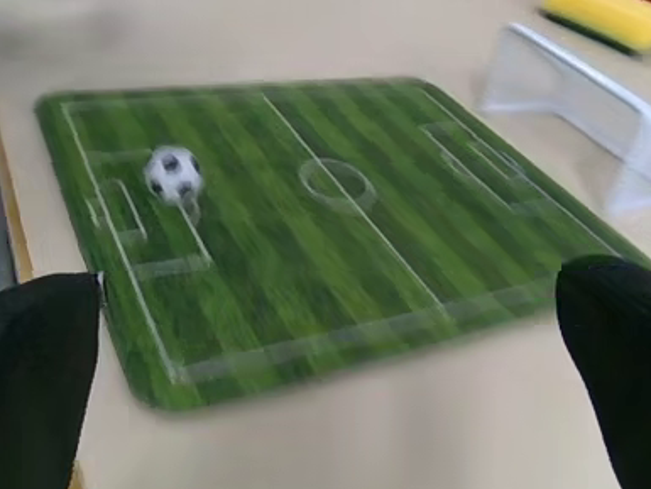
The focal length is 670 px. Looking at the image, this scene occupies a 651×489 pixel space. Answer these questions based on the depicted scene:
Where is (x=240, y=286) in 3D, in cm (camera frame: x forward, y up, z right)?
(23.1, -1.4, -3.0)

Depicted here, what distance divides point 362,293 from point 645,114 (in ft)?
0.518

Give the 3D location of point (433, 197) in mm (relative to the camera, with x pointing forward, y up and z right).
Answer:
(302, 22, 48)

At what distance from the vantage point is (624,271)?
0.085 meters

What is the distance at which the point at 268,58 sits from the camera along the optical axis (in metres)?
0.390

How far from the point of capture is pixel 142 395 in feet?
0.615

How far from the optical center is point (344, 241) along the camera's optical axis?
0.862 ft

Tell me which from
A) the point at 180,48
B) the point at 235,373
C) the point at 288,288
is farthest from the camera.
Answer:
the point at 180,48

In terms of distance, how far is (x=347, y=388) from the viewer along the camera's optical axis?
20.5 centimetres

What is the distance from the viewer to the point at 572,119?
397 millimetres

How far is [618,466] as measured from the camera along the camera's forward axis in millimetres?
88

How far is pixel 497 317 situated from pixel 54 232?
16.3 centimetres

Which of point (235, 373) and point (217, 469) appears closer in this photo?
point (217, 469)

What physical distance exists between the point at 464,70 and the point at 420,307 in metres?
0.243

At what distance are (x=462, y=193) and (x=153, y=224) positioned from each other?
0.142m

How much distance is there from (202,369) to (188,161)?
9.8 centimetres

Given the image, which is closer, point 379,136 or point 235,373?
point 235,373

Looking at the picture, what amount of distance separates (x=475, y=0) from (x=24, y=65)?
393mm

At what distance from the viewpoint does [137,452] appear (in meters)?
0.174

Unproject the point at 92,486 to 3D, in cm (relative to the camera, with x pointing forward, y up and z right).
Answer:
(16.4, -6.0, -5.8)

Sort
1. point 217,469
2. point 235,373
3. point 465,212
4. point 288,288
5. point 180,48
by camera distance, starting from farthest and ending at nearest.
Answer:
point 180,48 → point 465,212 → point 288,288 → point 235,373 → point 217,469

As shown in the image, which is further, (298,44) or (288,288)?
(298,44)

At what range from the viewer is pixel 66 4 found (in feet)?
1.314
